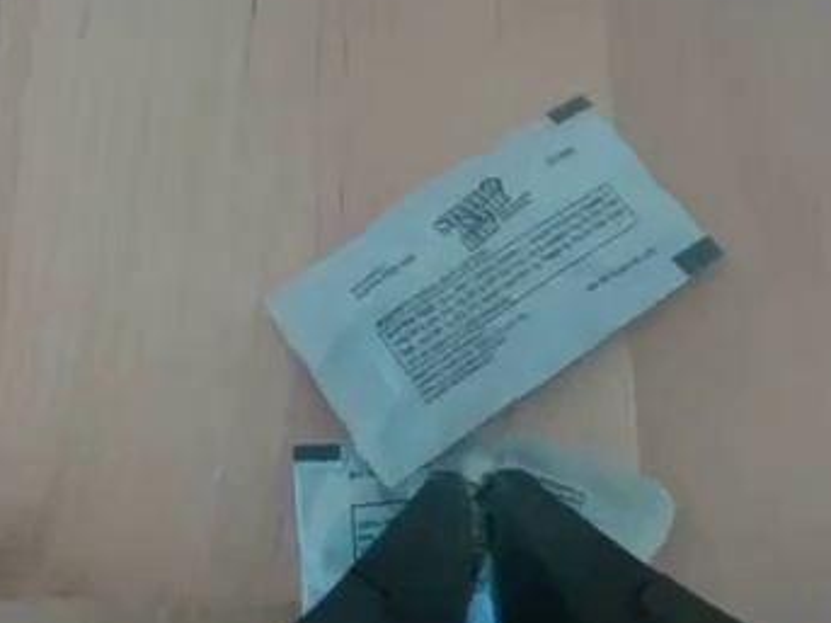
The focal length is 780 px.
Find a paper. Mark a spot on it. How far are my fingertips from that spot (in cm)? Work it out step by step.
Where the fingertips would meet: at (479, 528), depth ≈ 10.9 cm
Paper: at (531, 250), depth ≈ 11.1 cm
Ahead = object depth - fingertip depth = 11.1 - 10.9 = 0.2 cm
Right of the fingertips ≈ 0.8 cm
Down from the fingertips ≈ -3.9 cm
Distance = sqrt(ahead^2 + right^2 + down^2) = sqrt(0.2^2 + 0.8^2 + (-3.9)^2) = 4.0 cm
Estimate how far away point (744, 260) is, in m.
0.112
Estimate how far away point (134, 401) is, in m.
0.109
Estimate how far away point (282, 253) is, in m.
0.113
